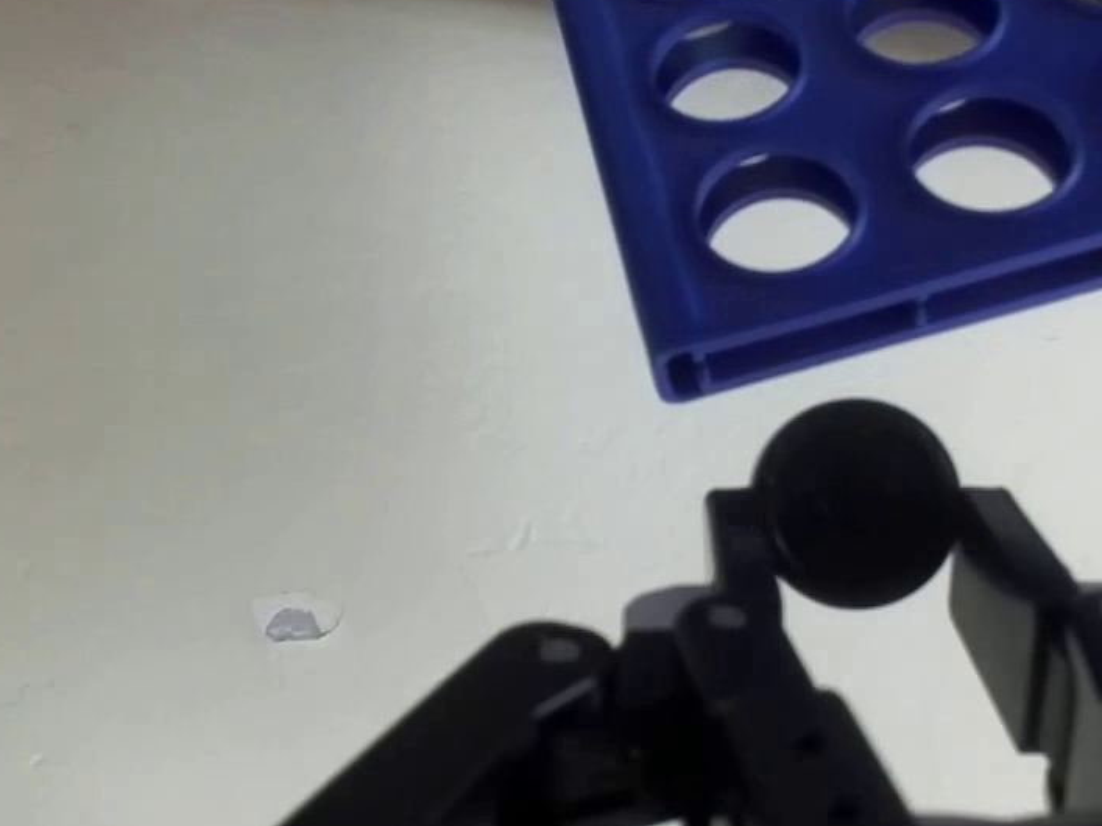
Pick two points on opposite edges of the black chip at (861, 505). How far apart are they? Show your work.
Physical size ≈ 3.0 cm
Edge pixels: (832, 403), (890, 603)
Apparent size = √((890 - 832)² + (603 - 403)²) = 208 px
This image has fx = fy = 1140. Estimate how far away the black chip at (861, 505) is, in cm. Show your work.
Depth = focal length · physical size / apparent size = 1140 · 3.0 / 208 = 16.4 cm
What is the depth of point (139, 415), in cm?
28.9
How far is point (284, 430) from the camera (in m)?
0.30
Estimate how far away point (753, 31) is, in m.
0.20
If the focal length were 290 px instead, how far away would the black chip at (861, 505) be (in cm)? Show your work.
Depth = focal length · physical size / apparent size = 290 · 3.0 / 208 = 4.2 cm
